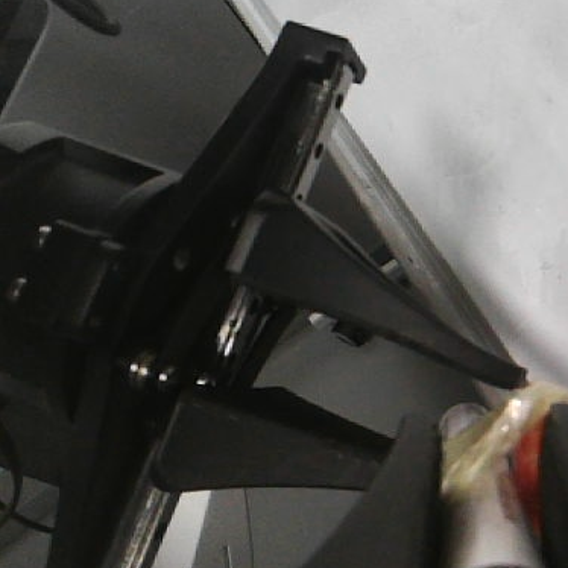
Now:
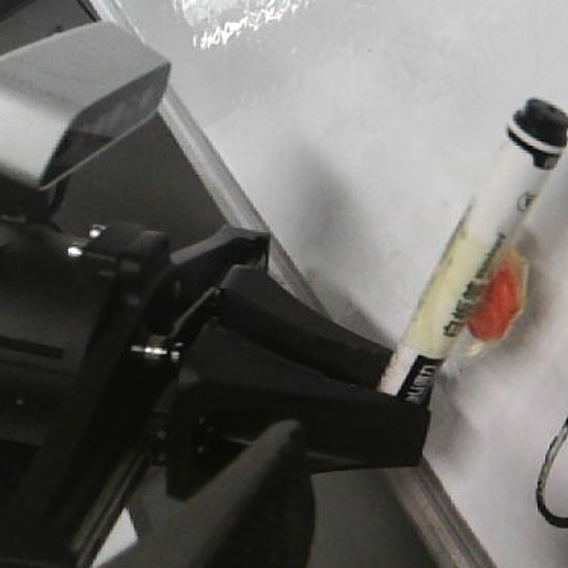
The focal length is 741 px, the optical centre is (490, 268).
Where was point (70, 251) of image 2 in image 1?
moved
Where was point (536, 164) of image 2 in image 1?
moved
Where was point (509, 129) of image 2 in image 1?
moved
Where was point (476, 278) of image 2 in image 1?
moved
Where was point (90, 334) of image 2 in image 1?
moved
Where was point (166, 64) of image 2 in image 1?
moved
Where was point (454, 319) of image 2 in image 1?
moved
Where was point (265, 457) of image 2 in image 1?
on the gripper
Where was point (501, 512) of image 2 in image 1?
out of view
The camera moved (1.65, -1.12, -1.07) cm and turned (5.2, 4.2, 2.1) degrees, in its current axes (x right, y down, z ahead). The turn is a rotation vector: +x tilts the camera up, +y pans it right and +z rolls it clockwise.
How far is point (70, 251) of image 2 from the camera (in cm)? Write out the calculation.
Match in image 1: it moved, so can't triangulate
Depth by eye: about 19.5 cm
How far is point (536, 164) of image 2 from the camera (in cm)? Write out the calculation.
Match in image 1: it moved, so can't triangulate
Depth by eye: about 19.9 cm
